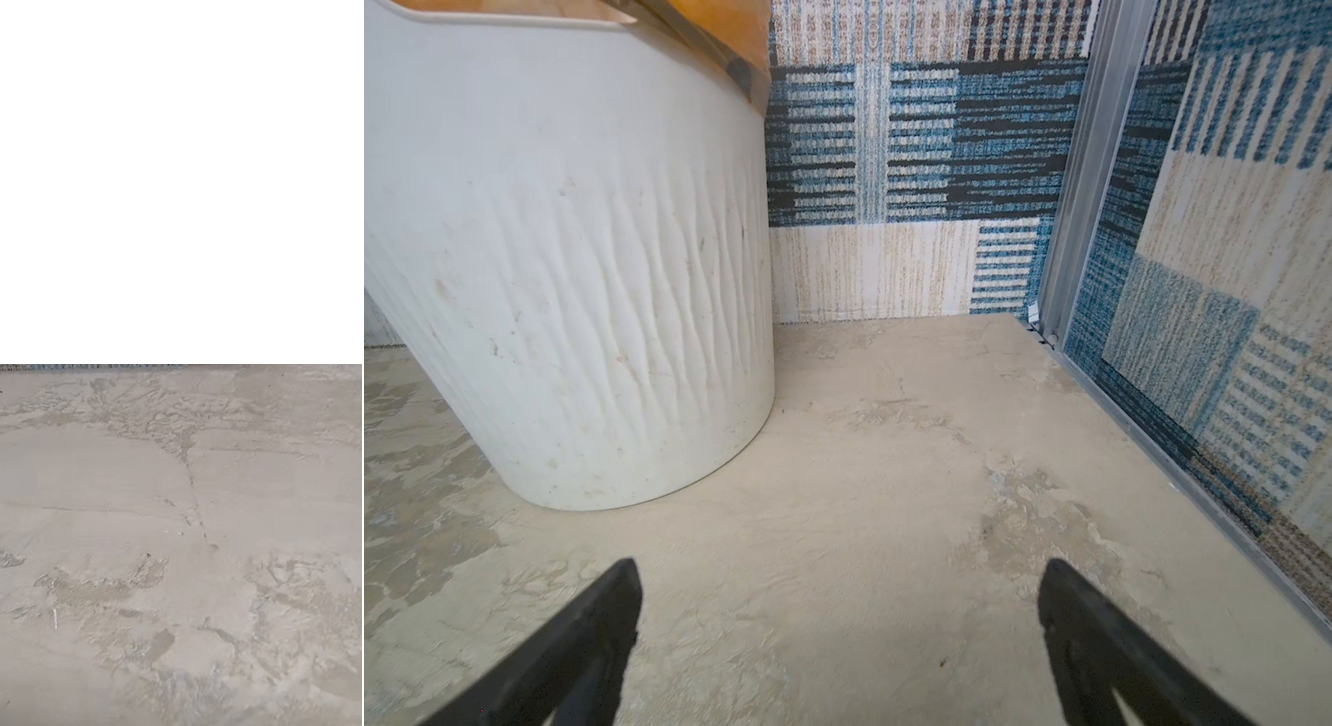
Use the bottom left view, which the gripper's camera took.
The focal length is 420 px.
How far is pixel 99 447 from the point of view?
1.001 feet

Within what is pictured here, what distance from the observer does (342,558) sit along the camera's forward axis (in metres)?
0.246

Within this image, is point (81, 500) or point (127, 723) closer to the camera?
point (127, 723)

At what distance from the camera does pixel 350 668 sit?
0.201 meters

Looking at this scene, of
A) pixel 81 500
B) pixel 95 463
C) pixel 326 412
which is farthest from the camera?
pixel 326 412

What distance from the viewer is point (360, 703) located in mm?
191

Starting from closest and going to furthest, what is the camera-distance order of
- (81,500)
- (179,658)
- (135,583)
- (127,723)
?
(127,723) < (179,658) < (135,583) < (81,500)

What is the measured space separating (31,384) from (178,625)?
27.2 centimetres

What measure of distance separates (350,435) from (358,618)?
151 millimetres

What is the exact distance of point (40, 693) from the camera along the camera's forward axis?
179mm

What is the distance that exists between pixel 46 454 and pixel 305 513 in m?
0.181

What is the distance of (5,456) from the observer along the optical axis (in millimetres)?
297

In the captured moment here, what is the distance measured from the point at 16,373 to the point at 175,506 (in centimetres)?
23.3

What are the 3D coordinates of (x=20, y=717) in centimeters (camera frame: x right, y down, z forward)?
(-7.1, 7.1, 17.1)

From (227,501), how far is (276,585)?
0.065m

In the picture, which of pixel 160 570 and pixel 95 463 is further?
pixel 95 463

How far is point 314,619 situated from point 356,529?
0.069 m

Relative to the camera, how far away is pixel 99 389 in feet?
1.190

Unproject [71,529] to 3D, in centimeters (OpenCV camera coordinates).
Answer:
(-6.9, -0.9, 24.8)

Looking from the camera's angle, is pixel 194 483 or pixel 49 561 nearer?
pixel 49 561

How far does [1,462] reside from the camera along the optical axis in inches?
11.44

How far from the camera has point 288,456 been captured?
1.002 feet

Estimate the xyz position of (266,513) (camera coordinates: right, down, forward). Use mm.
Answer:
(48, -17, 265)
